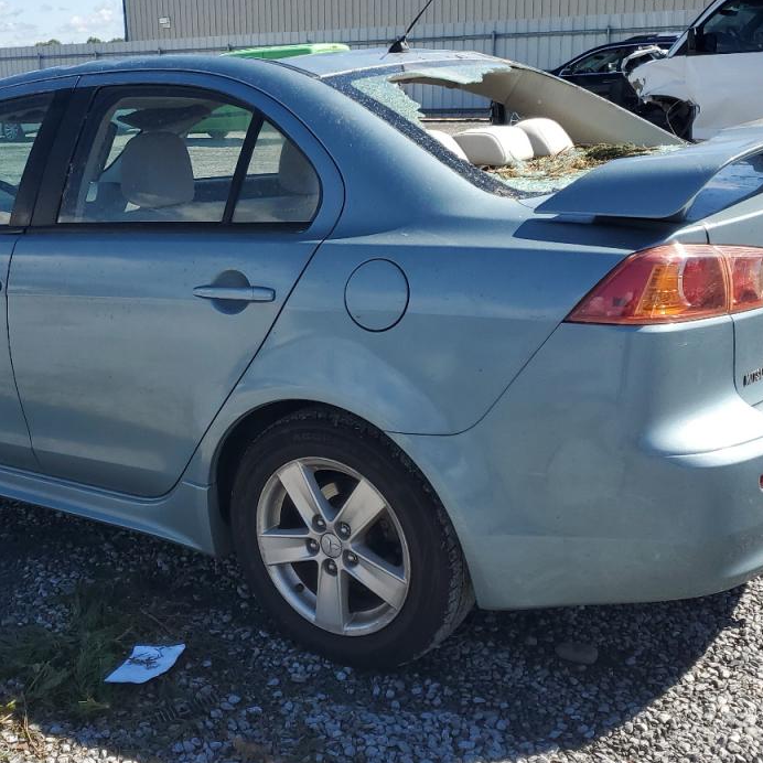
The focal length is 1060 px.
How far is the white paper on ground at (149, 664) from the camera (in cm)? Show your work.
Edge pixels: (105, 682), (184, 644)
Physical span ≈ 25.0 cm
Apparent span = √((184 - 105)² + (682 - 644)²) = 88 px
Depth = focal length × physical span / apparent span = 1060 × 25.0 / 88 = 301.1 cm
